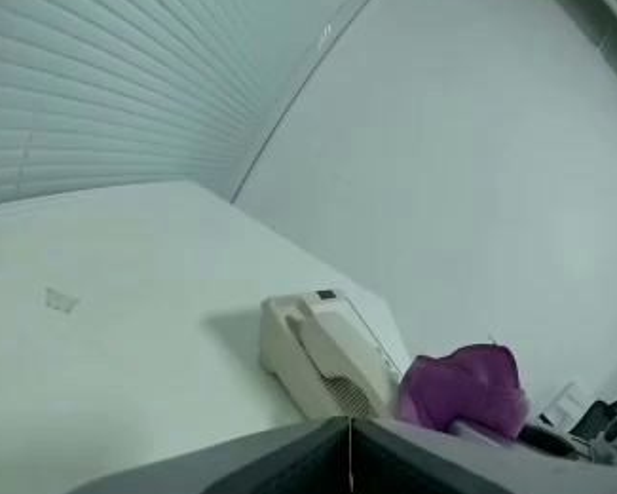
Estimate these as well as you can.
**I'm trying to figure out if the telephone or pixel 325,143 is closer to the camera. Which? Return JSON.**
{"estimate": "telephone"}

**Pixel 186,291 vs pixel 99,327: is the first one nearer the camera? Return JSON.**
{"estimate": false}

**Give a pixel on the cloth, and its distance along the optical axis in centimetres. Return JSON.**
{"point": [466, 392], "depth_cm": 16.7}

